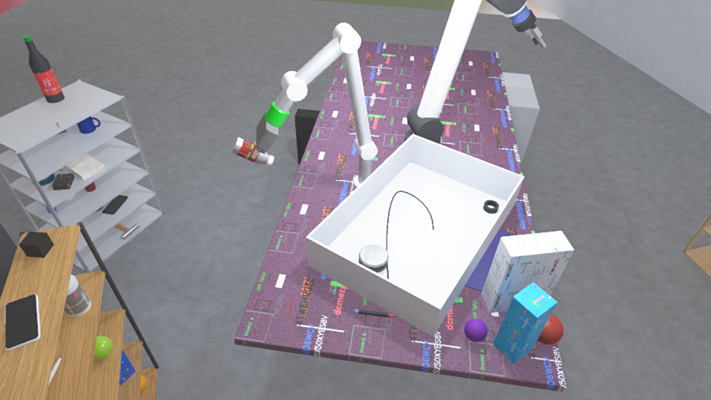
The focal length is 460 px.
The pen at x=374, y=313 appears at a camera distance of 1.2 metres.
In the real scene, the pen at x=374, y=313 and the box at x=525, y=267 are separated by 0.4 metres, point to point.
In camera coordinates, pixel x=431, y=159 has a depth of 1.6 metres.
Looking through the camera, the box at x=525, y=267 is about 1.1 metres away.
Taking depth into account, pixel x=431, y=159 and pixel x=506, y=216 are 0.3 metres apart.
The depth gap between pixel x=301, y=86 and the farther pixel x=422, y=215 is 0.3 metres.
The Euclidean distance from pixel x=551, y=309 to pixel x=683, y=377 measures 1.6 metres.
